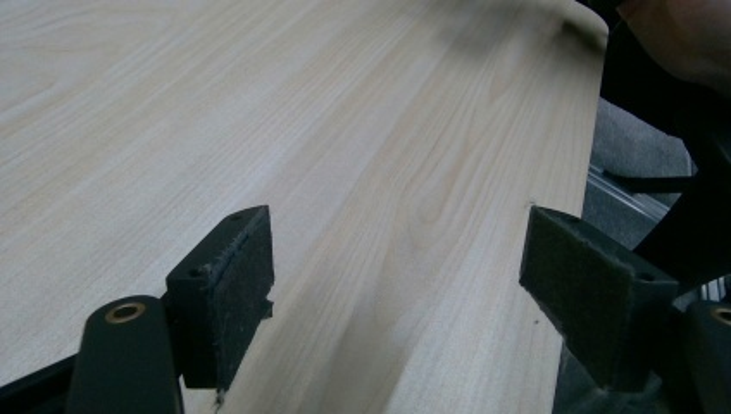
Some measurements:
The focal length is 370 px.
**Question:** How far would I have to move to get from pixel [154, 49] to pixel [406, 356] in a straight line, in inches? Round it.
**Answer:** 7 inches

**Question:** Depth comparison between pixel [524, 26] and pixel [483, 137]: which is farther?
**Answer:** pixel [524, 26]

**Question:** For this image, determine the depth of pixel [43, 207]. Use inches. Round it.
**Answer:** 5 inches

**Question:** For this image, determine the depth of pixel [154, 49]. Use inches. Round it.
**Answer:** 7 inches

